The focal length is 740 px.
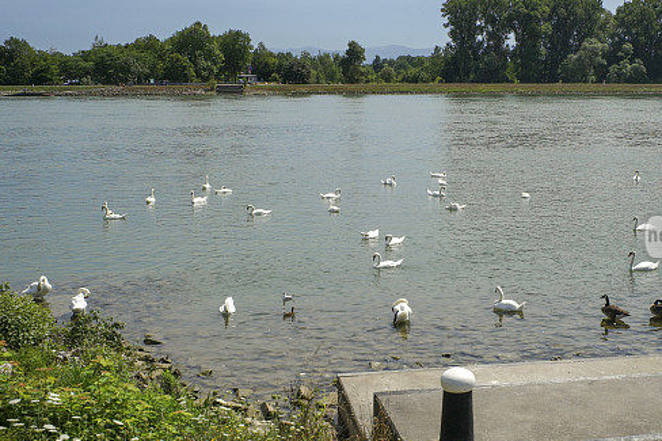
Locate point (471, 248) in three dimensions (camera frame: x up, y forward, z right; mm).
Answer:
(-764, 19653, 3761)

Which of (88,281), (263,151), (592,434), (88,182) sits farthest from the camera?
(263,151)

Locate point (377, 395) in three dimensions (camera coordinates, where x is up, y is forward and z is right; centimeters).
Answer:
(-175, 739, 47)

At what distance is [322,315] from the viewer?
46.5ft

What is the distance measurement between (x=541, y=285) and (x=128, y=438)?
36.6 feet

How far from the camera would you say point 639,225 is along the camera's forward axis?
70.6 feet

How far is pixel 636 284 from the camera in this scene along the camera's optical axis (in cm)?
1588

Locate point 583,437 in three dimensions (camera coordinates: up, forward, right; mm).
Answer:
(-1820, 6030, 2117)

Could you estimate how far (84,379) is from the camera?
7545 mm

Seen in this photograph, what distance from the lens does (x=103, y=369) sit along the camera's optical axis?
8.46 m

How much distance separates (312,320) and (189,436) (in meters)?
7.08

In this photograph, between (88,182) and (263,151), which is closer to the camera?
(88,182)

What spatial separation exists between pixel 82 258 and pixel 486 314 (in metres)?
10.7

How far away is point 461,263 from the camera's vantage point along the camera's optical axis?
18.1m

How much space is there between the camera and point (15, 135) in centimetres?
5669

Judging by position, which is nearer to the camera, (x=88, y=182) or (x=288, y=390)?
(x=288, y=390)

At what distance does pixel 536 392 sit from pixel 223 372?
18.6 feet

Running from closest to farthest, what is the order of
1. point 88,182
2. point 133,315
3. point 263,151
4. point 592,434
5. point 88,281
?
point 592,434, point 133,315, point 88,281, point 88,182, point 263,151

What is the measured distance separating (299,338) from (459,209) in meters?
13.8

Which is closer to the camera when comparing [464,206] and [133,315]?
[133,315]

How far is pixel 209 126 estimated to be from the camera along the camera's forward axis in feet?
211

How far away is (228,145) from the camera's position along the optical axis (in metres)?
48.8

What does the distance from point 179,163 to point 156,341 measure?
91.2 ft
